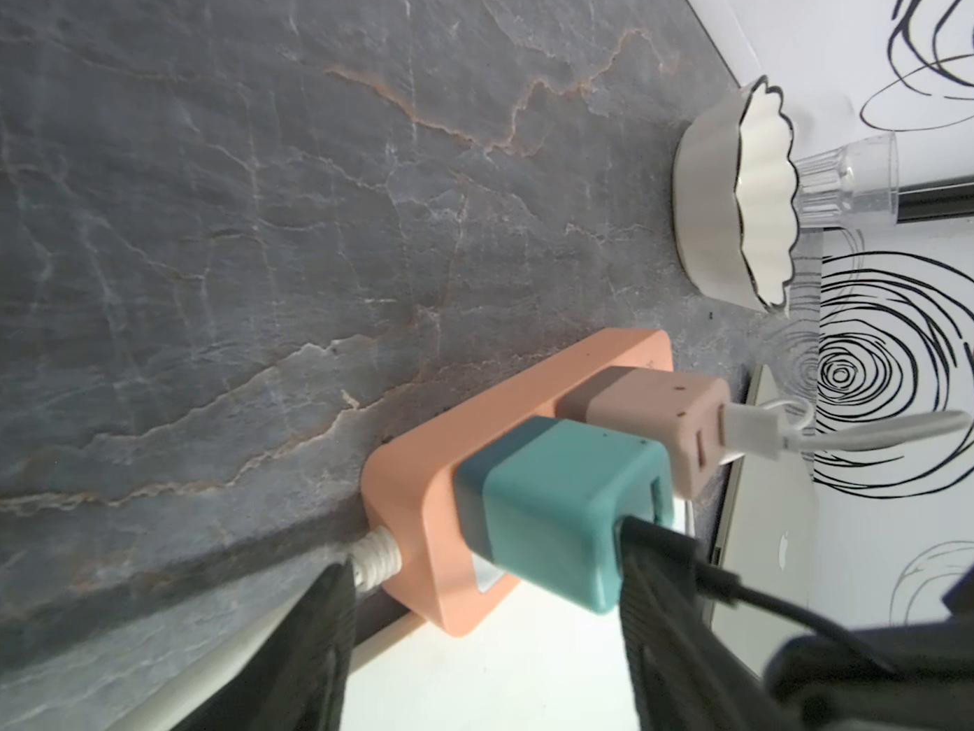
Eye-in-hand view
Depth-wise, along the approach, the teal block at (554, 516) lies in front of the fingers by 1.3 cm.
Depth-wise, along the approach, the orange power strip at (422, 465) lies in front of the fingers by 3.7 cm.
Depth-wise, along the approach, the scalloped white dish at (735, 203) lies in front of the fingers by 19.8 cm.
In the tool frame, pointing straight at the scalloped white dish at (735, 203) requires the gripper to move up.
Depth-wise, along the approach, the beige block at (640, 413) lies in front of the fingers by 5.4 cm.
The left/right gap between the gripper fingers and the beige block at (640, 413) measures 4.7 cm right.
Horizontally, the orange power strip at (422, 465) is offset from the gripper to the left.
